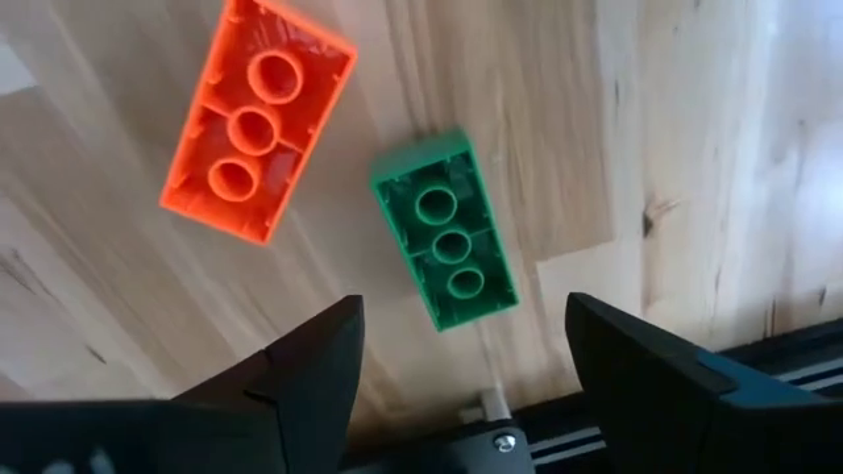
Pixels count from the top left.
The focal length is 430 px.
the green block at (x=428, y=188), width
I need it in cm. Just about 3.2 centimeters.
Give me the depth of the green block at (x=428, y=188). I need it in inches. Around 5.1 inches.
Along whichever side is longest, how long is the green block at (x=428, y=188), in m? Estimated 0.066 meters.
